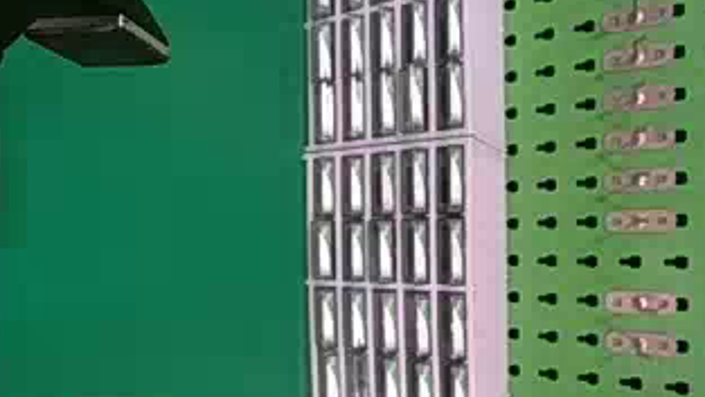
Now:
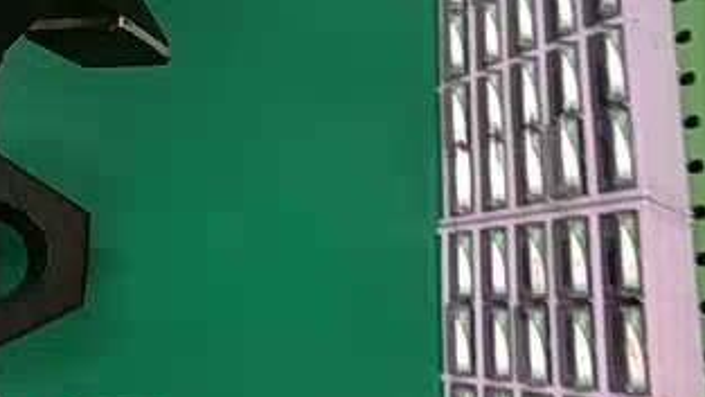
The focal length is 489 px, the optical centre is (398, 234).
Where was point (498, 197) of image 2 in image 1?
[357, 128]
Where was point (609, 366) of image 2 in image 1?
[438, 266]
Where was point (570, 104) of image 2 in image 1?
[419, 55]
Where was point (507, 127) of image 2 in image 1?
[367, 68]
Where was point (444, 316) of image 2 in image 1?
[309, 230]
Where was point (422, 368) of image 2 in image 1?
[290, 275]
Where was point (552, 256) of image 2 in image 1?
[399, 180]
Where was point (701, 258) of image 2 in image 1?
[510, 185]
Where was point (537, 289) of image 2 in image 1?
[386, 207]
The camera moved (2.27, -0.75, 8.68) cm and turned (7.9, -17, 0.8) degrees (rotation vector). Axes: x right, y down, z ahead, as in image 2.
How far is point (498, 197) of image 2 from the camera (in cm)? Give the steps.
Match in image 1: (357, 128)
Lens distortion: small
Corrected for the turn = (357, 128) rotated by (-7.9, 17, -0.8) degrees = (502, 196)
Shift in x = 502 - 498 = 4 px, too small to triangulate
Depth ≈ 50.6 cm
